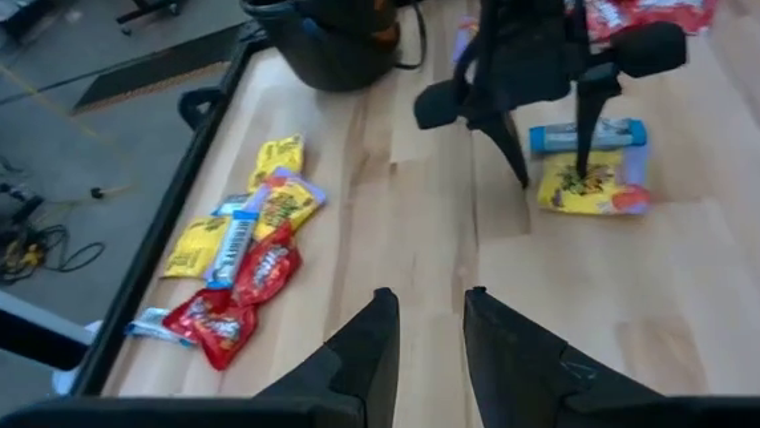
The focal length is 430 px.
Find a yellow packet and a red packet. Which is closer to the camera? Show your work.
Yellow packet: pixel (195, 249), depth ≈ 46.4 cm
Red packet: pixel (273, 259), depth ≈ 40.3 cm
Depths: 40.3 < 46.4
Answer: red packet
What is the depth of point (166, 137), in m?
2.472
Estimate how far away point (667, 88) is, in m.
0.383
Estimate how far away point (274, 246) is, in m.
0.412
